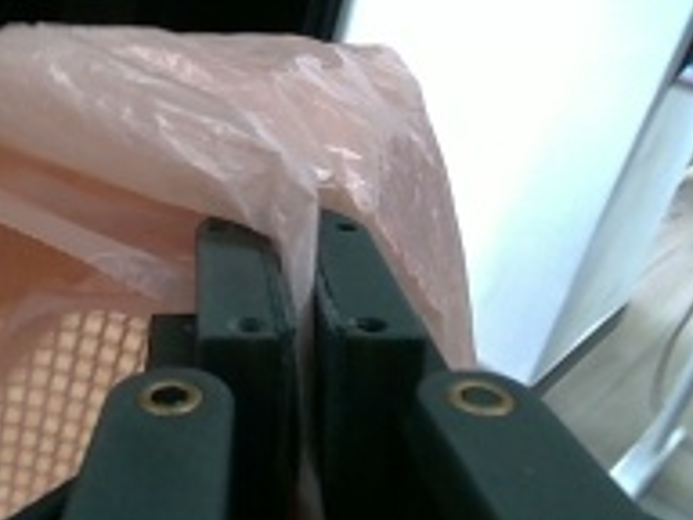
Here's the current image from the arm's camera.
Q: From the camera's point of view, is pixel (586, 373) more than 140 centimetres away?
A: Yes.
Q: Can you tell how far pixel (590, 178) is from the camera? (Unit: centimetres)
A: 172.0 centimetres.
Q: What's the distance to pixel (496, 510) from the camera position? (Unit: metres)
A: 0.060 metres.
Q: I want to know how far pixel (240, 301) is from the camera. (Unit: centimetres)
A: 8.6 centimetres.
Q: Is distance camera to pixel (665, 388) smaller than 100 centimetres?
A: No.
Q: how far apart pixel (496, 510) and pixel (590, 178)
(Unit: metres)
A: 1.737 metres.
